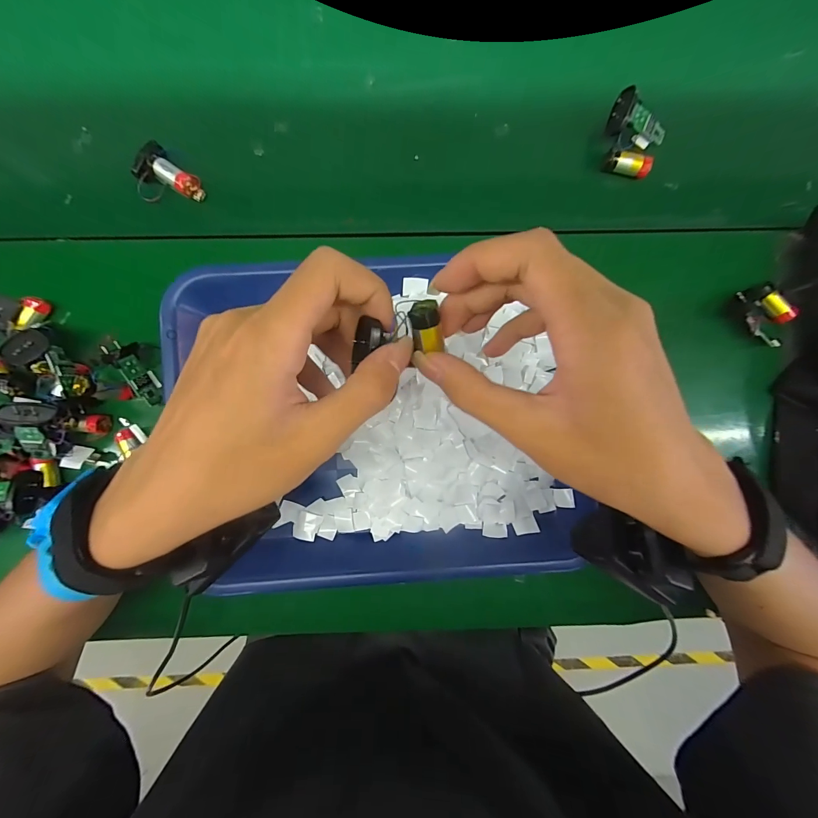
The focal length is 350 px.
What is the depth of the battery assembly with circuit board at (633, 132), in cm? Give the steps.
Edge pixels: (634, 85), (605, 172)
True size ≈ 7.8 cm
Apparent size = √((634 - 605)² + (172 - 85)²) = 92 px
Depth = focal length · true size / apparent size = 350 · 7.8 / 92 = 29.7 cm
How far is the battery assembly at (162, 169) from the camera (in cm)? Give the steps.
Edge pixels: (140, 148), (203, 201)
True size ≈ 7.0 cm
Apparent size = √((203 - 140)² + (201 - 148)²) = 82 px
Depth = focal length · true size / apparent size = 350 · 7.0 / 82 = 29.9 cm
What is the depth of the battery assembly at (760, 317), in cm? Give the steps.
Edge pixels: (734, 296), (781, 343)
True size ≈ 5.7 cm
Apparent size = √((781 - 734)² + (343 - 296)²) = 66 px
Depth = focal length · true size / apparent size = 350 · 5.7 / 66 = 30.2 cm
